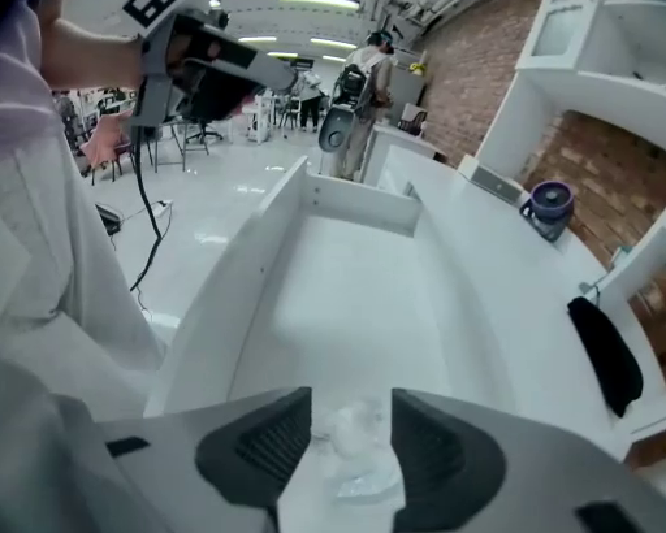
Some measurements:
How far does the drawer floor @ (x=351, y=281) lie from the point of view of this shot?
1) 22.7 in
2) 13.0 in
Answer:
2)
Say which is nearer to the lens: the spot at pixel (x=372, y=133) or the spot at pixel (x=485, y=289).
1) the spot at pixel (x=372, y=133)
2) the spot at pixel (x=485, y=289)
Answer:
2)
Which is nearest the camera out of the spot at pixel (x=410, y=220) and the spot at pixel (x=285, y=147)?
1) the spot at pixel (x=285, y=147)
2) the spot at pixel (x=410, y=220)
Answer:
2)
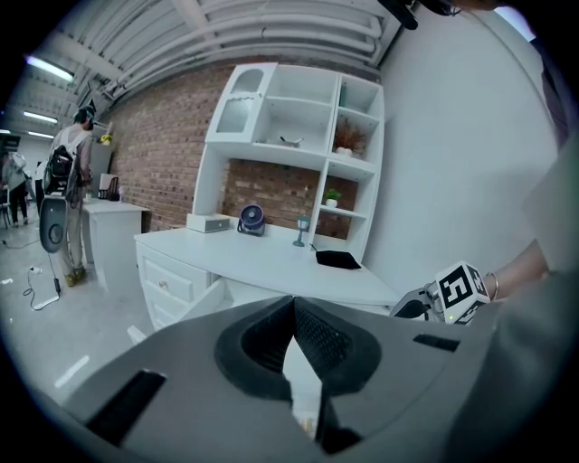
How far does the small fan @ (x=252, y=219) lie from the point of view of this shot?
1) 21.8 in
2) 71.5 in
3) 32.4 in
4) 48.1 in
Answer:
3)
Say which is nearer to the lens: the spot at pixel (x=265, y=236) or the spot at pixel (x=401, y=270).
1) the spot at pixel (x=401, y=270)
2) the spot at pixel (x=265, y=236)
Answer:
1)
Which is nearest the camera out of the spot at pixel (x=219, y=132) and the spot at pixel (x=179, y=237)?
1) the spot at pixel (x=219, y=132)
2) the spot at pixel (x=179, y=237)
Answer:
2)
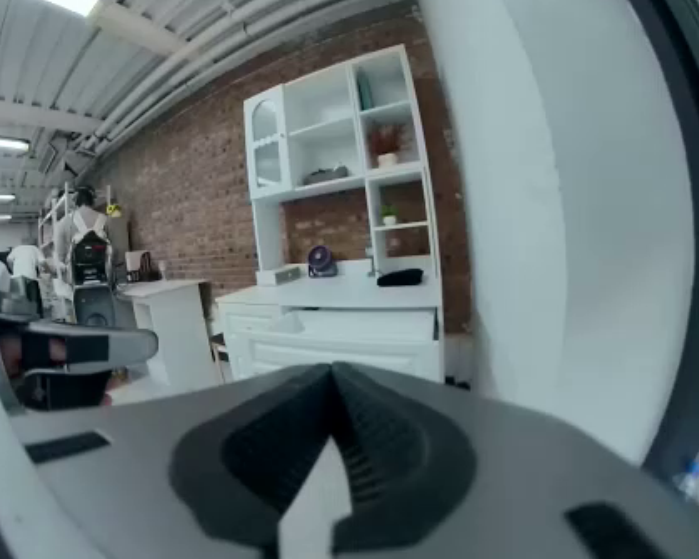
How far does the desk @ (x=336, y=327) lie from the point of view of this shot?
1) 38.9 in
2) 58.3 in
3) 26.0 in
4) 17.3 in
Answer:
1)
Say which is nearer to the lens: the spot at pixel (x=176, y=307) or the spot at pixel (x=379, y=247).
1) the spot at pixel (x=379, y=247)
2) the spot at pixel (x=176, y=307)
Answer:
1)
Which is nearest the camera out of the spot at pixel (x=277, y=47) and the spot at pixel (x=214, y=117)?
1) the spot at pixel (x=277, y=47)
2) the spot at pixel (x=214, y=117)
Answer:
1)
